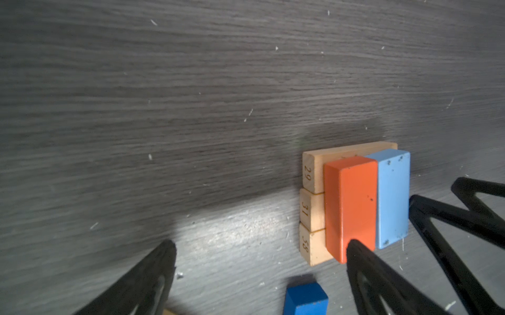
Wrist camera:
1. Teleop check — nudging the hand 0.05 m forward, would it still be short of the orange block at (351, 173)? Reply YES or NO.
NO
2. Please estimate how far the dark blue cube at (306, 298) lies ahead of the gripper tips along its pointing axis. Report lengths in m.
0.009
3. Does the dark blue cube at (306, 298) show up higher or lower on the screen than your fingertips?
lower
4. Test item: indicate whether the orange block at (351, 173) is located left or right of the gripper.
right
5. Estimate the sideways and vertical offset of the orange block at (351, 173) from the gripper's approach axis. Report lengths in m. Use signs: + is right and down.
[0.055, -0.030]
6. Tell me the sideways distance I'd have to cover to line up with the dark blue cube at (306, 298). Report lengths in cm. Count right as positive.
3.6
